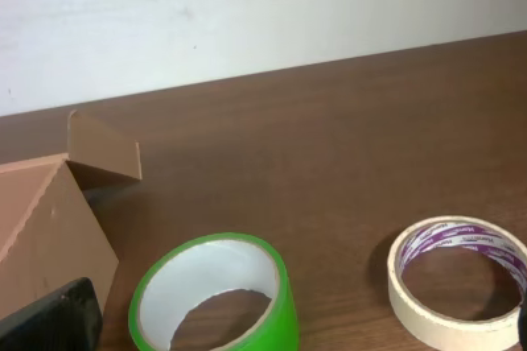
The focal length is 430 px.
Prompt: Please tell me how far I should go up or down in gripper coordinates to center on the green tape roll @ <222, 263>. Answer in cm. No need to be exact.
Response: 12 cm down.

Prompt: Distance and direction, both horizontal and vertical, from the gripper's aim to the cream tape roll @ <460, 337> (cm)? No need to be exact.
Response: 8 cm right, 12 cm down.

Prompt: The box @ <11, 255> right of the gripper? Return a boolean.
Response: False

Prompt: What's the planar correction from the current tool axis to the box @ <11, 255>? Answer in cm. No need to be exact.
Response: 15 cm left, 7 cm down.

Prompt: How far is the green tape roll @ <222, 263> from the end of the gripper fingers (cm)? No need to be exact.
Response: 20 cm.

